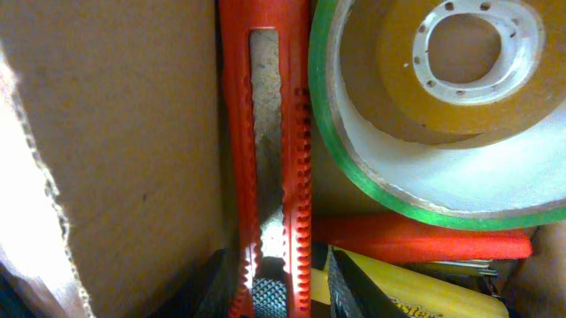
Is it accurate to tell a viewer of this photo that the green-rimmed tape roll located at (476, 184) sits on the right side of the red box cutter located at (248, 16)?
Yes
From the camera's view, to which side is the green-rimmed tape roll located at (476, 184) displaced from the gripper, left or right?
Right
